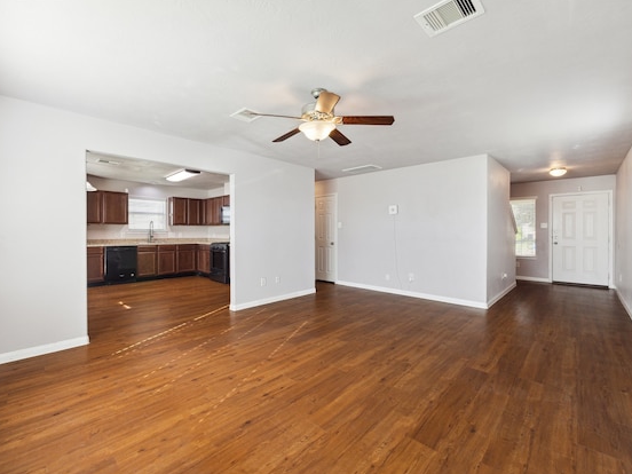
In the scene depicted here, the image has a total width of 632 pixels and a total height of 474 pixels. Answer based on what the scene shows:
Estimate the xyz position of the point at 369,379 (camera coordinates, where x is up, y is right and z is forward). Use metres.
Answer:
(-1.19, 0.44, 2.55)

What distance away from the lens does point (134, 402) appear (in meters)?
2.11

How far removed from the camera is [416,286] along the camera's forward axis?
5.68 m

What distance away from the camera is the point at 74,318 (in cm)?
307

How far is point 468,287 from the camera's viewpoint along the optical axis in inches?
201

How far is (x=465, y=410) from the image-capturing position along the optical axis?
2149 millimetres

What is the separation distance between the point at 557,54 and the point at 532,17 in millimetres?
542

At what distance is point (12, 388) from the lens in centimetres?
224

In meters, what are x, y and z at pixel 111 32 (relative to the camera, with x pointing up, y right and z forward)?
(1.28, -1.28, 1.83)

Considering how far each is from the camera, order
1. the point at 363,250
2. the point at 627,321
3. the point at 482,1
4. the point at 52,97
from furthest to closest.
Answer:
the point at 363,250, the point at 627,321, the point at 52,97, the point at 482,1

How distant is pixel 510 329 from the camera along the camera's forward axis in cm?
392

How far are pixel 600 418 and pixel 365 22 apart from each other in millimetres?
2944

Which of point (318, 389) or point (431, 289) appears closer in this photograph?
point (318, 389)

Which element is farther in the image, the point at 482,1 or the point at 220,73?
the point at 220,73

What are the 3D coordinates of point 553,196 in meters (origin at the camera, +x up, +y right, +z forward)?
(0.93, 5.42, 7.24)

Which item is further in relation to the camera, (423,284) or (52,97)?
(423,284)

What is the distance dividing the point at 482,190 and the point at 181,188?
719cm

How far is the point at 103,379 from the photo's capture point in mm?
2421

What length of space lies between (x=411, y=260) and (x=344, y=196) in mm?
2060

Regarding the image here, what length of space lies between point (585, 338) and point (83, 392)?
5.07m

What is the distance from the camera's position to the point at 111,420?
190 cm

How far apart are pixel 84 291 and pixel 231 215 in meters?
2.08

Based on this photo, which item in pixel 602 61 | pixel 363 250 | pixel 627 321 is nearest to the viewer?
pixel 602 61
